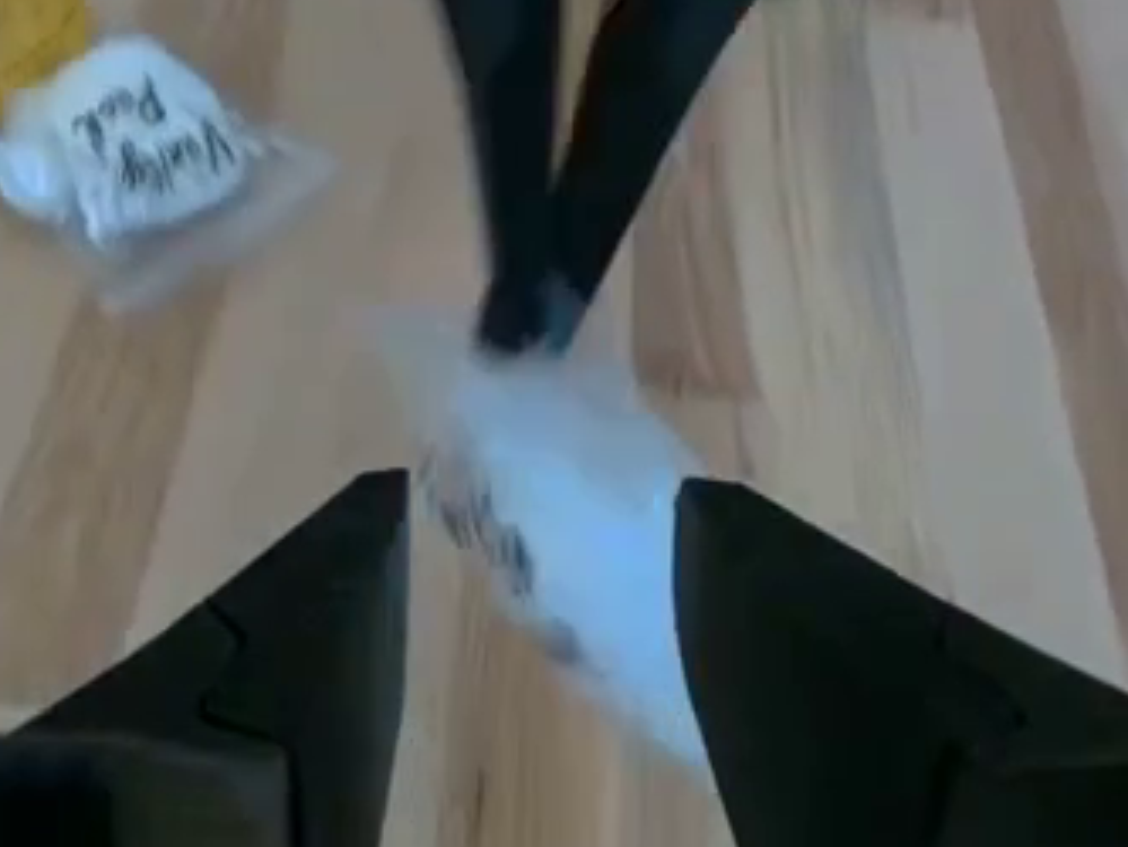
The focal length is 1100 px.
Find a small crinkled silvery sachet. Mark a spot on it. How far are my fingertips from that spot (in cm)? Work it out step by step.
Where the fingertips would meet: at (543, 509), depth ~ 10.9 cm
Small crinkled silvery sachet: at (123, 160), depth ~ 35.2 cm
Forward = object depth - fingertip depth = 35.2 - 10.9 = 24.3 cm
Right of the fingertips ~ -11.1 cm
Down from the fingertips ~ -7.0 cm
Total distance = sqrt(forward**2 + right**2 + down**2) = sqrt(24.3**2 + (-11.1)**2 + (-7.0)**2) = 27.6 cm
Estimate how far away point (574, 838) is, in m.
0.264
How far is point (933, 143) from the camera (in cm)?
39.5
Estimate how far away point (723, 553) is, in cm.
8.9
